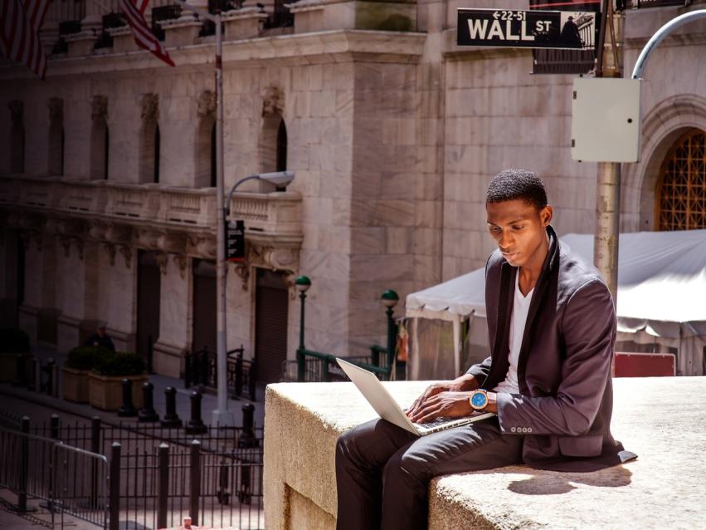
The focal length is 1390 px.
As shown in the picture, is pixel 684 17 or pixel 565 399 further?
pixel 684 17

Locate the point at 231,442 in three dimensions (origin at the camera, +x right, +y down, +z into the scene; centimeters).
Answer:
(-227, 332, 2607)

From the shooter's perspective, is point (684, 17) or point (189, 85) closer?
point (684, 17)

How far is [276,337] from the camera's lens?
1320 inches

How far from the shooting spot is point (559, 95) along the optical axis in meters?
25.9

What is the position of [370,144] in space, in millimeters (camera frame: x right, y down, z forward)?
(381, -2619, 30405)

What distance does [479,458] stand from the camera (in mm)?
5471

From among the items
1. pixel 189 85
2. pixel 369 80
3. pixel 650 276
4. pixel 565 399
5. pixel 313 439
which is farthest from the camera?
pixel 189 85

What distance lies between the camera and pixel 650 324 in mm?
16316

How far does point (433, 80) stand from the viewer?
29.9 metres

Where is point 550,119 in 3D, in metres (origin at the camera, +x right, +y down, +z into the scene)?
(3.72, -2.74, 26.21)

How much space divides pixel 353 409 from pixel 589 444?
1.67 meters

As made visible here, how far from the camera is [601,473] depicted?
5.41 m

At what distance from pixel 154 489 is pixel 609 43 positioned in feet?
43.0

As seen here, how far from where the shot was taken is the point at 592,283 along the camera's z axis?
17.6 ft

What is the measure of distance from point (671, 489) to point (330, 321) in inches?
1021

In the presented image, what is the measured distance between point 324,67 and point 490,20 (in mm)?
20472

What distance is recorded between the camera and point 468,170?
95.0ft

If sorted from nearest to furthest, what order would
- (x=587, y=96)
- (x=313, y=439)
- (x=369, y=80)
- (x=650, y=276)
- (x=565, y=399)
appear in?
(x=565, y=399)
(x=313, y=439)
(x=587, y=96)
(x=650, y=276)
(x=369, y=80)

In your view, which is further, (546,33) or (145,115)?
(145,115)

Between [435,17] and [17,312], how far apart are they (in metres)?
24.4

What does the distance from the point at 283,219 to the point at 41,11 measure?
7.18 meters

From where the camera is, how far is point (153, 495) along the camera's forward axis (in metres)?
20.6
